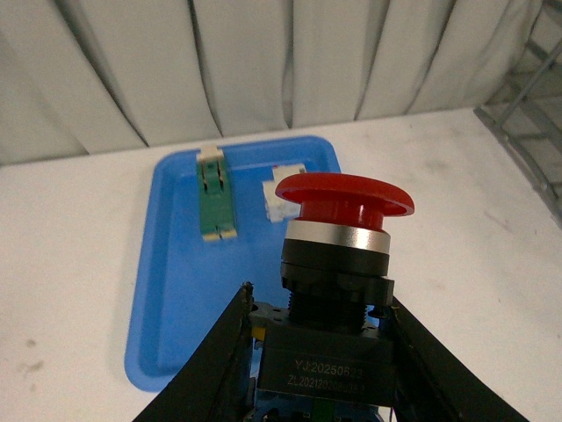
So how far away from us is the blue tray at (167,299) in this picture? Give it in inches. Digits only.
16.4

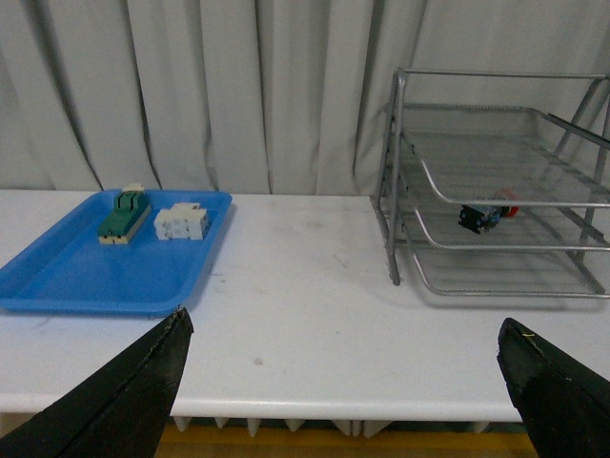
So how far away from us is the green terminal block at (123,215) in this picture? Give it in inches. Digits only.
25.1

